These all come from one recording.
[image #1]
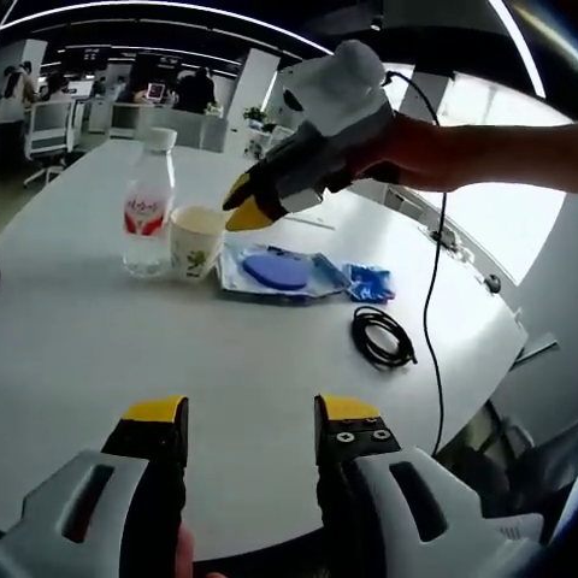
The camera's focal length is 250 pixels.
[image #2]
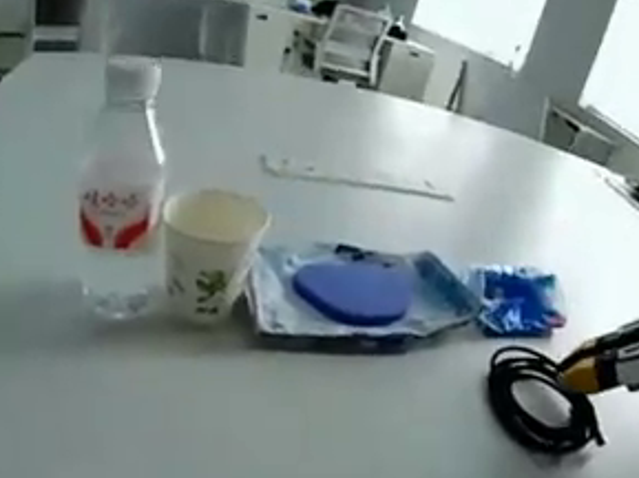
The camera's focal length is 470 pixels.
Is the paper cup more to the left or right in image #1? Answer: left
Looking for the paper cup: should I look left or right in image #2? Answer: left
